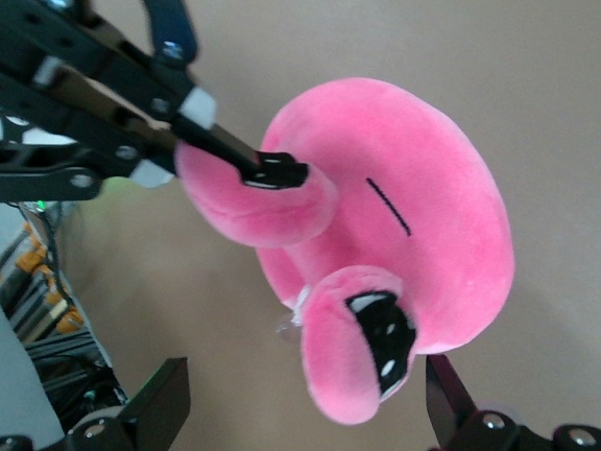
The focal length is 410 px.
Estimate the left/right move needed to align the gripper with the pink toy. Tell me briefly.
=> 4.8 cm to the right.
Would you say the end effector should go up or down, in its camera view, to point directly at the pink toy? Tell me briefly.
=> Move the hand up.
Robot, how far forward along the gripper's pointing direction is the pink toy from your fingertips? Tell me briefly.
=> 11.7 cm in the pointing direction.
